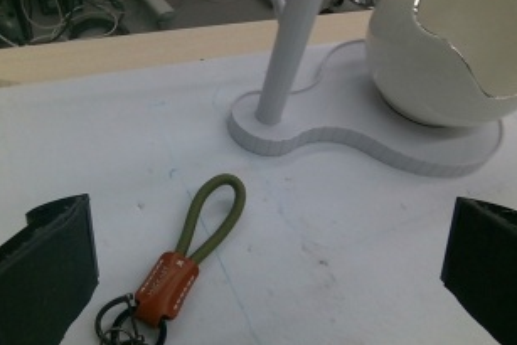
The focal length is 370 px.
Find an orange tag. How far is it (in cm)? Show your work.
Pixel: (162, 293)
Endpoints: (146, 323), (181, 254)
Span in pixels = √((181 − 146)² + (323 − 254)²) = 77 px
True span ≈ 4.0 cm
Distance from the camera = focal length × true span ÷ span in pixels = 370 × 4.0 ÷ 77 = 19.2 cm
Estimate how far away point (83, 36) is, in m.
1.33
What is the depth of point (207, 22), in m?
1.54
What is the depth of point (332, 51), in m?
0.35
